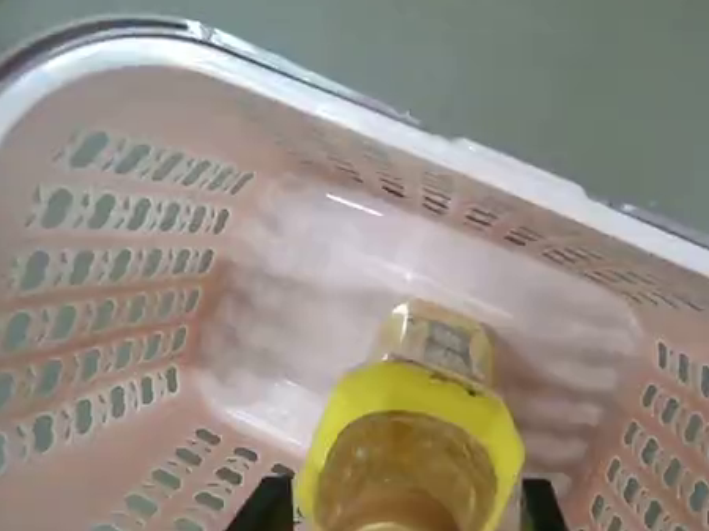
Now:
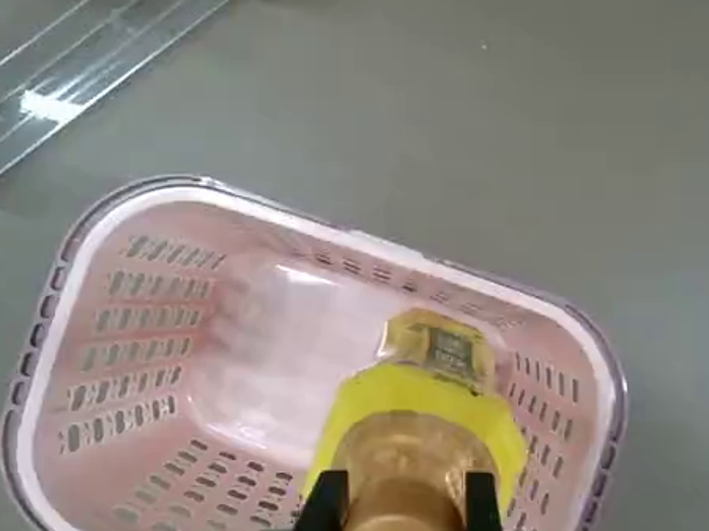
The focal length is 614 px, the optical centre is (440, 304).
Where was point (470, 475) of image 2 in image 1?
on the gripper
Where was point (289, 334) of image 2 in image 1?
[338, 291]
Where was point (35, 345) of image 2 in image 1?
out of view
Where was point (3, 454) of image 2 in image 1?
out of view
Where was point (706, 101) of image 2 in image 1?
out of view
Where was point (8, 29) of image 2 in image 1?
out of view
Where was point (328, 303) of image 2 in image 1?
[394, 249]
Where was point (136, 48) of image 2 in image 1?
out of view
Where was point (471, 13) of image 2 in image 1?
out of view
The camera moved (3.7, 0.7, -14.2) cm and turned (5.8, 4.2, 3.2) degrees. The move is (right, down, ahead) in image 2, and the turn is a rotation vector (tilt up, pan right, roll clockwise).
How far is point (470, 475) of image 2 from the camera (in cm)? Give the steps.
Same point in image 1: it moves with the camera, so can't triangulate
Estimated depth ≈ 14.2 cm
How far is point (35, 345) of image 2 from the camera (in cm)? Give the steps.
Same point in image 1: out of view, so can't triangulate
Estimated depth ≈ 29.9 cm
